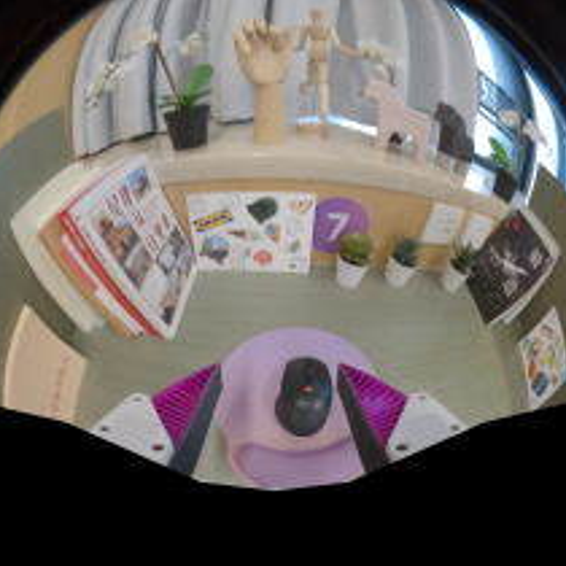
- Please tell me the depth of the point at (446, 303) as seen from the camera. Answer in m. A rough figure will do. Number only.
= 0.41
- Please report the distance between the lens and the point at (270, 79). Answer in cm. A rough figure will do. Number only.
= 26
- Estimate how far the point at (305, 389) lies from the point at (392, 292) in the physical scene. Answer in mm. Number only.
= 271
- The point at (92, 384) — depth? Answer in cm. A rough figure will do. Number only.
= 26
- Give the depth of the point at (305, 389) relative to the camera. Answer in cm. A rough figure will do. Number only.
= 25
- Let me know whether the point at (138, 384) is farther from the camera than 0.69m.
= no
